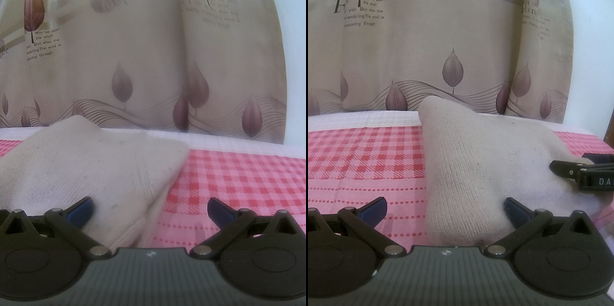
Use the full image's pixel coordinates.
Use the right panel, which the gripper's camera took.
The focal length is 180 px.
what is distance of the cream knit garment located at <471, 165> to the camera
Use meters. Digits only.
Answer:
0.136
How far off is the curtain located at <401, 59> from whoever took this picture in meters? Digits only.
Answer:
0.344
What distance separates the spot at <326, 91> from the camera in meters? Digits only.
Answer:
0.324
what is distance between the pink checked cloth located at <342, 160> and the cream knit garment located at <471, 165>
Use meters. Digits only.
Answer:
0.193
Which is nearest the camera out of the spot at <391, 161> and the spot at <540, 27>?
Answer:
spot at <391, 161>
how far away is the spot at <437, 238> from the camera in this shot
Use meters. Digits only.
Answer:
0.099
